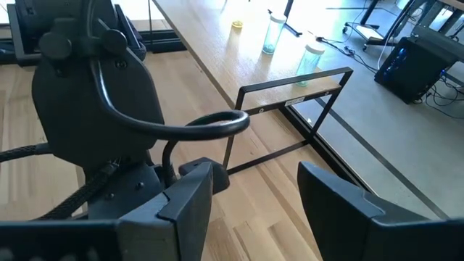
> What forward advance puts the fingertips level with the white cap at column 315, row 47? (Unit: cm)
About 24.5 cm
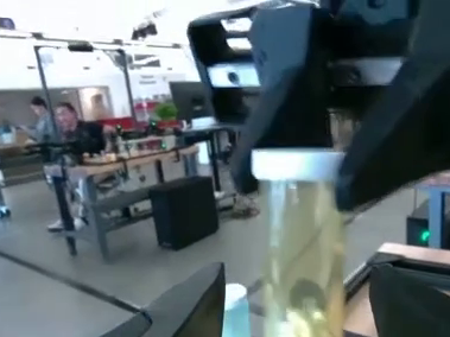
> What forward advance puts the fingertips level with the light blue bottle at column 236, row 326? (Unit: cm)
About 15.2 cm
